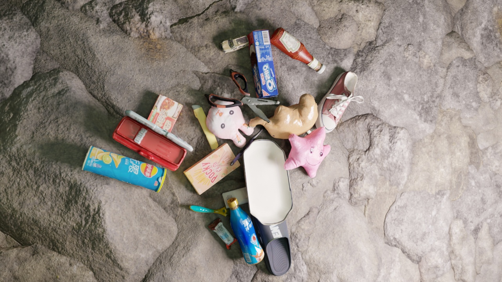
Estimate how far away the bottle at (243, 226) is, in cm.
110.0
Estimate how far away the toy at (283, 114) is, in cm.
112.8
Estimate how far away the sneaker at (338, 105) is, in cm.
121.0
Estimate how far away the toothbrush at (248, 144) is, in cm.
112.6
